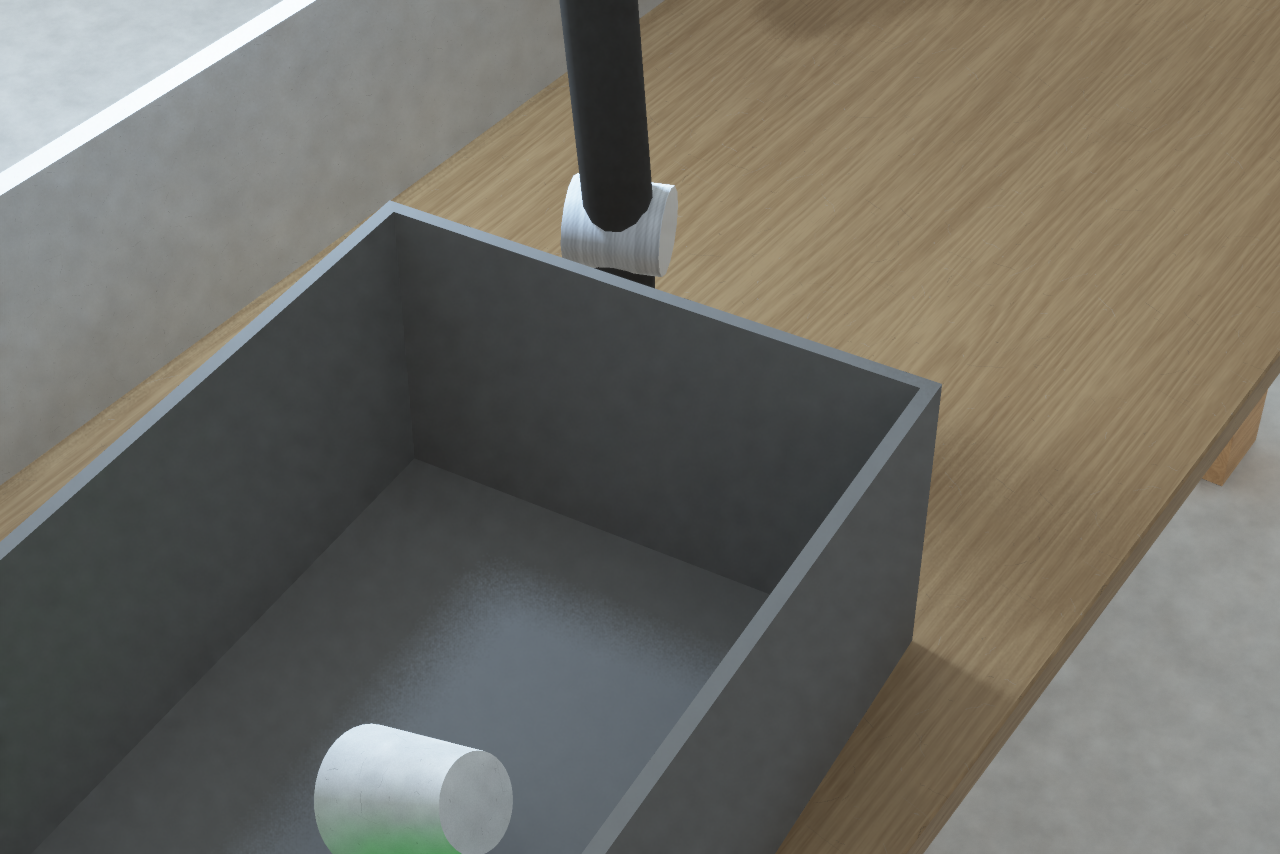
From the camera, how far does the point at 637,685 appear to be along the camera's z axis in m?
1.428

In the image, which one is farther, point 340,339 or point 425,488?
point 425,488

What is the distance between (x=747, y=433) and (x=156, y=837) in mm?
445

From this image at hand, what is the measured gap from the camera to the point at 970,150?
1920mm

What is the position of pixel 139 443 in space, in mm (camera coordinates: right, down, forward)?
(-293, 10, 1285)

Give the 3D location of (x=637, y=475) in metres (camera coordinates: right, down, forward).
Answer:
(-0.002, 0.033, 1.490)

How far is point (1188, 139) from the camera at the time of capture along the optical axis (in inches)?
76.15

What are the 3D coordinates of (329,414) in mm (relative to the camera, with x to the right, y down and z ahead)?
(-208, -8, 1470)

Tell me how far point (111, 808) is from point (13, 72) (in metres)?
2.434

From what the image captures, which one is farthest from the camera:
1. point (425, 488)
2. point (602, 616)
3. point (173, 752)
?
point (425, 488)

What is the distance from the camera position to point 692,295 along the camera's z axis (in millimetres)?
1757

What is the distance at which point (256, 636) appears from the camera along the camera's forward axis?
1461 millimetres

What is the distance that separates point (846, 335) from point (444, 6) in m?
0.438

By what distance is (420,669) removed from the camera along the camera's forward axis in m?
1.439

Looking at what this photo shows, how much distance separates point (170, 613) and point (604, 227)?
16.84 inches

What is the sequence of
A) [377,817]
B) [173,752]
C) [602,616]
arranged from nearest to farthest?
1. [377,817]
2. [173,752]
3. [602,616]

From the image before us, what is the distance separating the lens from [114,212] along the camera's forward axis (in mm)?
1574

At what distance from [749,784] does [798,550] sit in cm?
25.7

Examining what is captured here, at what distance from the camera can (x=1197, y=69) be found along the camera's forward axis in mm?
2025

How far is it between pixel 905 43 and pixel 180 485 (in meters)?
0.978

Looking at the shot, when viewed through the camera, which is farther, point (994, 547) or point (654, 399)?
point (994, 547)

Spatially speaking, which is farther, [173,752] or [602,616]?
[602,616]

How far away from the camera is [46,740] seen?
4.258 ft
